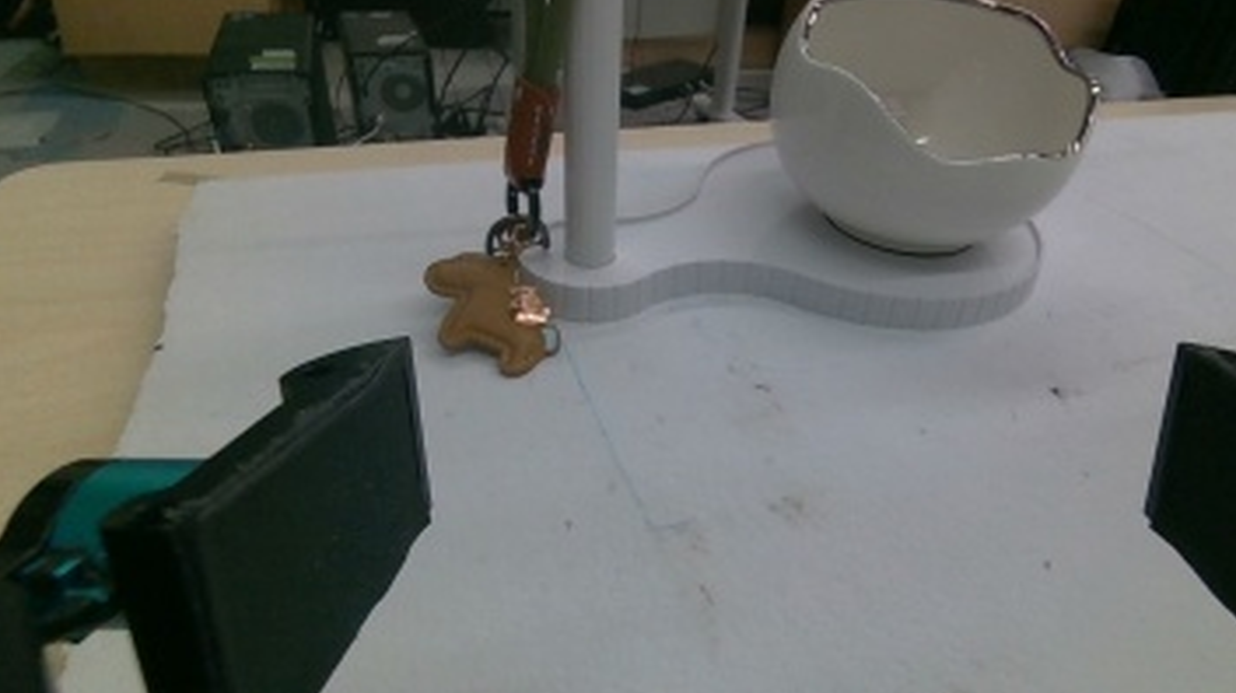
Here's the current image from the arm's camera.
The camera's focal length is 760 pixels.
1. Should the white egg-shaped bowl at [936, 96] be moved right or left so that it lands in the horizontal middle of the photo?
left
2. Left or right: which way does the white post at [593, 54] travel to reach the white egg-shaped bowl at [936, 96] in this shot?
right
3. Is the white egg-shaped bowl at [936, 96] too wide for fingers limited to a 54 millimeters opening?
yes
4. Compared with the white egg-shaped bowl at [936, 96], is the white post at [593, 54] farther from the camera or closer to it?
closer
